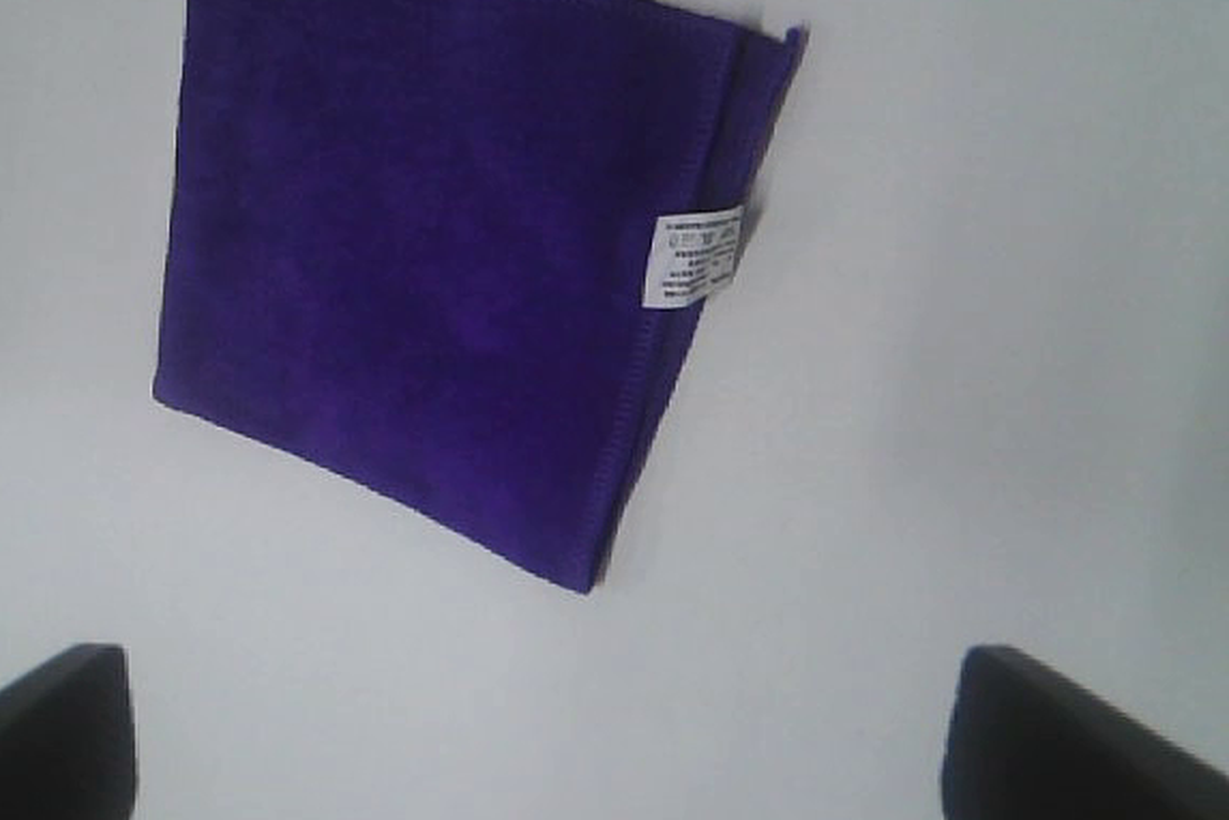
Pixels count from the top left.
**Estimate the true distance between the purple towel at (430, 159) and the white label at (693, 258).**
About 92mm.

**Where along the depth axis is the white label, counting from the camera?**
About 286mm.

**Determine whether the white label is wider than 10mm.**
Yes.

